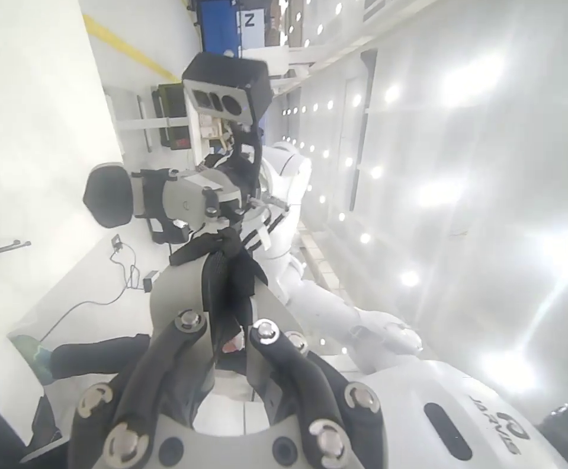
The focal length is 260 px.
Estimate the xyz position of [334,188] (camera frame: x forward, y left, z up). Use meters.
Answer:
(6.872, -1.116, 1.053)

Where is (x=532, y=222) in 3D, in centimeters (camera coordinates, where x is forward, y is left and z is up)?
(424.5, -319.2, 9.7)

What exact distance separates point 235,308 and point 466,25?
6.139 m

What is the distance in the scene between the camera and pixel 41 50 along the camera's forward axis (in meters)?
0.349

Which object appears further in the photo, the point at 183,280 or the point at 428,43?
the point at 428,43

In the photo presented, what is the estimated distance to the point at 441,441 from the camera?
348 millimetres

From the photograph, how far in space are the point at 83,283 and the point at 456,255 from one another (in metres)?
5.268

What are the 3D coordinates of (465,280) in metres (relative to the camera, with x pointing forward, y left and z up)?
(4.802, -2.802, -0.794)

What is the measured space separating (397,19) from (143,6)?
4436 millimetres

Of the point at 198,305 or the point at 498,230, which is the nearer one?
the point at 198,305

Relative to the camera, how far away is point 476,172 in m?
4.713

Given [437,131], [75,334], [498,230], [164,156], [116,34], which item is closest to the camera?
[75,334]

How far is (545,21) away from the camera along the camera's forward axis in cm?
420.0

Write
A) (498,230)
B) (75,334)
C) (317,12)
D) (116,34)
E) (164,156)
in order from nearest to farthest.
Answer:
1. (75,334)
2. (116,34)
3. (164,156)
4. (498,230)
5. (317,12)

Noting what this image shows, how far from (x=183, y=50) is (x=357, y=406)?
524.5cm

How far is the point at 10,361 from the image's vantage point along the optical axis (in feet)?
1.657

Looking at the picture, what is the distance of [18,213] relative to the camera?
0.900 ft

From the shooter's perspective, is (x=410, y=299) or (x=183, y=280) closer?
(x=183, y=280)

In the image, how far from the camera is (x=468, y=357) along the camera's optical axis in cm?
474.4

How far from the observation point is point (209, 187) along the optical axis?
24.5cm

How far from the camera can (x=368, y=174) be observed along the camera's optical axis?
614.3 centimetres

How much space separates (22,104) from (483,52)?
5.801m

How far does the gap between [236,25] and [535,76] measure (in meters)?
4.484
